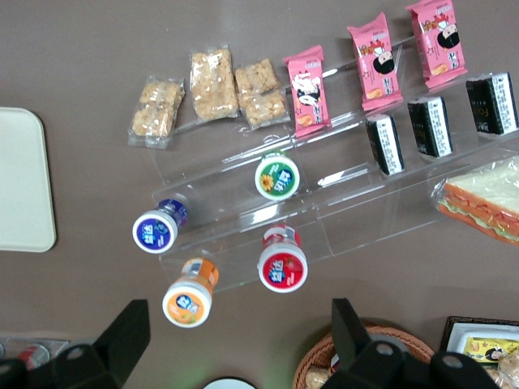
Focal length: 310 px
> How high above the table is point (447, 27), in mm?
64
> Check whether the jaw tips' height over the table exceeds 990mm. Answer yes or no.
No
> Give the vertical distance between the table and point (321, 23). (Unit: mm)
0
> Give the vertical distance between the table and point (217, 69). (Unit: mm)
27
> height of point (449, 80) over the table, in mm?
55
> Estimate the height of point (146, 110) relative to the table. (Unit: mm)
35
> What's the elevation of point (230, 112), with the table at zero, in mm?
46
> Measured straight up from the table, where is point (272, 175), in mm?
168
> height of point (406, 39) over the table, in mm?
19
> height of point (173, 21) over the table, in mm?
0
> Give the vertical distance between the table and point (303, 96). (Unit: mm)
62
